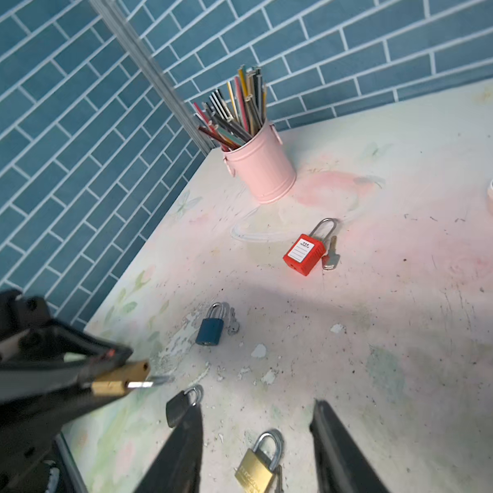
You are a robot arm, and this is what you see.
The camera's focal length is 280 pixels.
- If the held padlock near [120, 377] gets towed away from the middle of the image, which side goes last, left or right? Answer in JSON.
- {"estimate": "right"}
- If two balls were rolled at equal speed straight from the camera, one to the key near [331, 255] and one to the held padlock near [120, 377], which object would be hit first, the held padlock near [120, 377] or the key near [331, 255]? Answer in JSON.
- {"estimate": "the held padlock"}
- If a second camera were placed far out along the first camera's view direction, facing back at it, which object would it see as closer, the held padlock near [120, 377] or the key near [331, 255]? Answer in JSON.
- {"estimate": "the key"}
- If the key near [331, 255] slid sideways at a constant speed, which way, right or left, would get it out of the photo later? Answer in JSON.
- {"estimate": "left"}
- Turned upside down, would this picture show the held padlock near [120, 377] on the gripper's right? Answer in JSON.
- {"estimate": "yes"}
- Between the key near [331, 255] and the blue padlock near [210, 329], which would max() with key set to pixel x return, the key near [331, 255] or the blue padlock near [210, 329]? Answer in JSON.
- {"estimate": "the key"}
